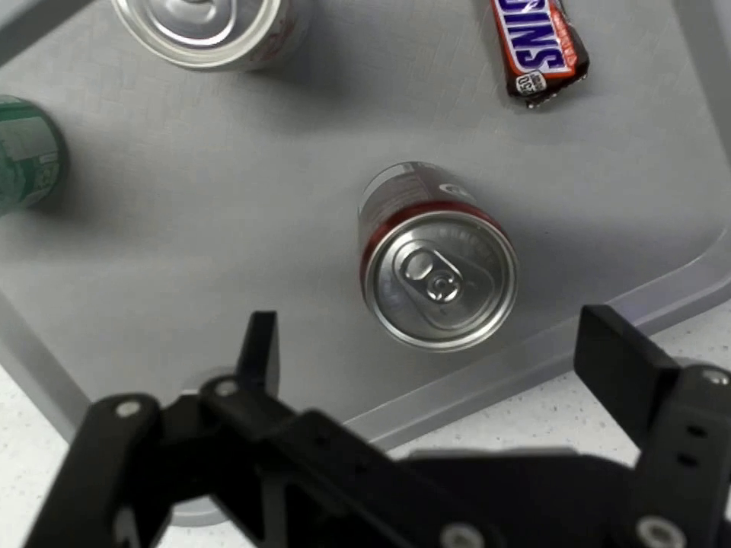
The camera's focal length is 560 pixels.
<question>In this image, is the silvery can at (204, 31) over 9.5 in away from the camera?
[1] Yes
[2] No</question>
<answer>2</answer>
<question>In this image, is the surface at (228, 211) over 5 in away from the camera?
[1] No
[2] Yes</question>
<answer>2</answer>
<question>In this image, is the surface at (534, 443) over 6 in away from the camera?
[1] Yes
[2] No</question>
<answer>1</answer>
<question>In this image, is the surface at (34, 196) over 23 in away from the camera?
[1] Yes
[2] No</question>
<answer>2</answer>
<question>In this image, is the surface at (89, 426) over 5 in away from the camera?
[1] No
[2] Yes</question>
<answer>1</answer>
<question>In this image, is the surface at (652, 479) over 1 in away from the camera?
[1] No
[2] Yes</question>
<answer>2</answer>
